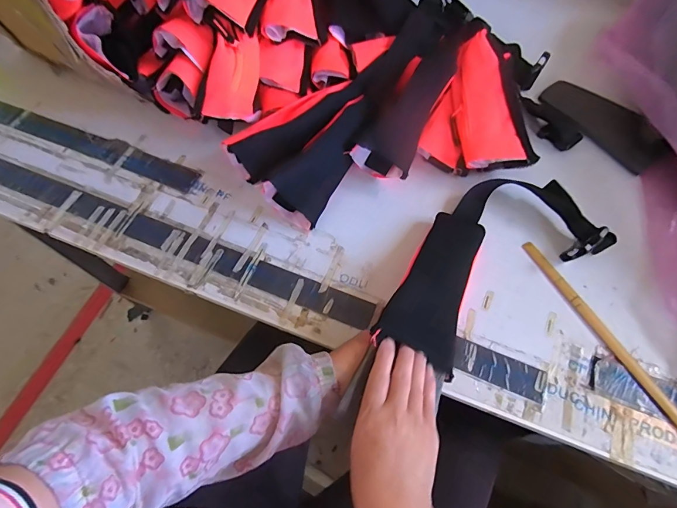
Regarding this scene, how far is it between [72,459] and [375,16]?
2.350 ft

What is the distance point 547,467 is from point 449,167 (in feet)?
2.855

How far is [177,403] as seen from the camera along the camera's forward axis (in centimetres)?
34.6

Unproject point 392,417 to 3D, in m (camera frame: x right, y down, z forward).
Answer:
(0.049, 0.145, 0.341)

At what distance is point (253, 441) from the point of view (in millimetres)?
372

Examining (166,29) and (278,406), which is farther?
(166,29)

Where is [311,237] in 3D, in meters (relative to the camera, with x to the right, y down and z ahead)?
(-0.036, -0.023, 0.548)

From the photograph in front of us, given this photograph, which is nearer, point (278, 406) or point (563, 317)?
point (278, 406)

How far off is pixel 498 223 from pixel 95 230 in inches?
22.50

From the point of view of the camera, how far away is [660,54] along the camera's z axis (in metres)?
0.575

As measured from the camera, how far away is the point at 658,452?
41.3 centimetres

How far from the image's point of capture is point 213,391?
0.364 meters

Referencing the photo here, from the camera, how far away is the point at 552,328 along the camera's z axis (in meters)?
0.479

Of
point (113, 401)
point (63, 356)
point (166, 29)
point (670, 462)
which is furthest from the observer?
point (63, 356)

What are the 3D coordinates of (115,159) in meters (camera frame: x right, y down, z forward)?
(-0.342, -0.147, 0.616)

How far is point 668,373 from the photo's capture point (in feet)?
1.471

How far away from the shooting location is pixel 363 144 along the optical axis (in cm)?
56.1

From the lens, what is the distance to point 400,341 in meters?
0.408

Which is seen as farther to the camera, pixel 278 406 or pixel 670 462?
pixel 670 462

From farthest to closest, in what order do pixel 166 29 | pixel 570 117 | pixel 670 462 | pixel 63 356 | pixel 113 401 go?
pixel 63 356 > pixel 570 117 > pixel 166 29 > pixel 670 462 > pixel 113 401

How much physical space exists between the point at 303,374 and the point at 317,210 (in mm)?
246

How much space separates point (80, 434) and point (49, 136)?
54.1 cm

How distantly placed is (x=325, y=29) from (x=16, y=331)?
1.361 m
